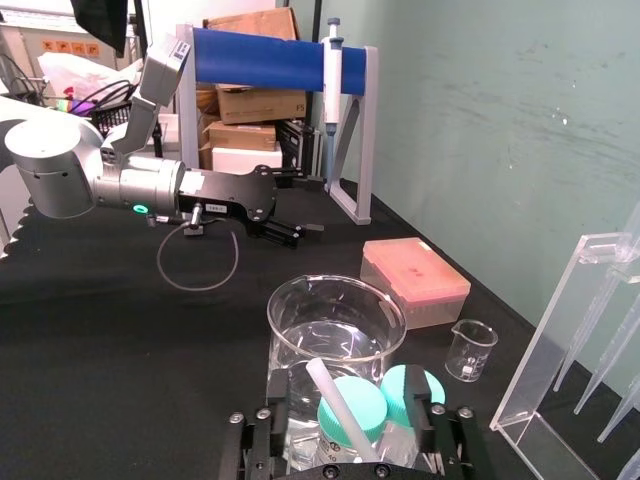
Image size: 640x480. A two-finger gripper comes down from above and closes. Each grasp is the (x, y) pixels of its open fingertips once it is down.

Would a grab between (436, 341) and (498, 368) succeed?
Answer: Yes

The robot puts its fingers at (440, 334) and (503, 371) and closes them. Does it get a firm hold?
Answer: Yes

